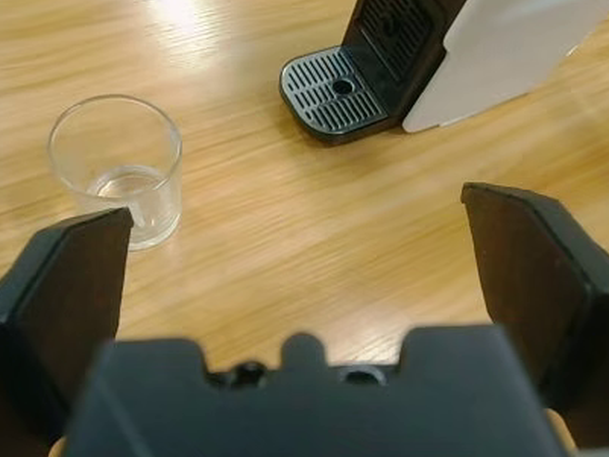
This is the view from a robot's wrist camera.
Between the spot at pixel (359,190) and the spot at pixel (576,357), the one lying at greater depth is the spot at pixel (359,190).
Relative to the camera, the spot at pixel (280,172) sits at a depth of 36.9 cm.
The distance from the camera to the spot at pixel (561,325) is 8.3 cm.
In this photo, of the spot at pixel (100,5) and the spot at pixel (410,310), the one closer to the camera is the spot at pixel (410,310).
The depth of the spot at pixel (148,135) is 31.0 cm.
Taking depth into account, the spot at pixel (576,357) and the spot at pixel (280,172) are 30.2 cm apart.
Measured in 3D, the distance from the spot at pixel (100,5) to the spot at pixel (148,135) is 17.7 cm.
